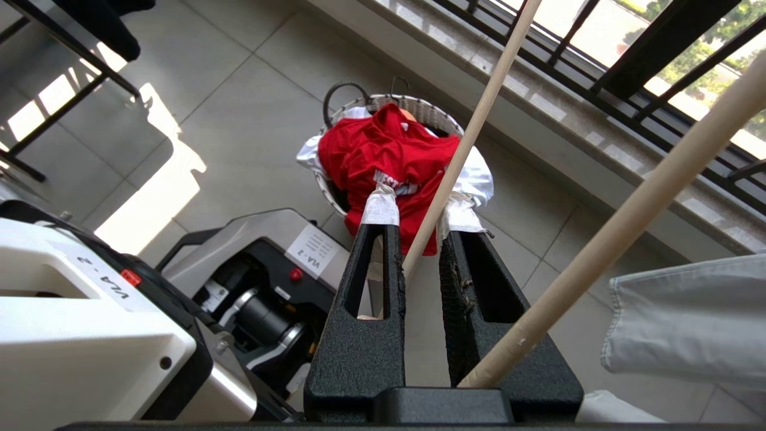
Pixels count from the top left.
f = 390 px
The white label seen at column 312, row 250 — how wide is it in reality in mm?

approx. 99 millimetres

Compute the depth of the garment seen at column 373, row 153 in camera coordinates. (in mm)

approx. 852 millimetres

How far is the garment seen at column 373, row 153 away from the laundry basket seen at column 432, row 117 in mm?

approx. 200 millimetres

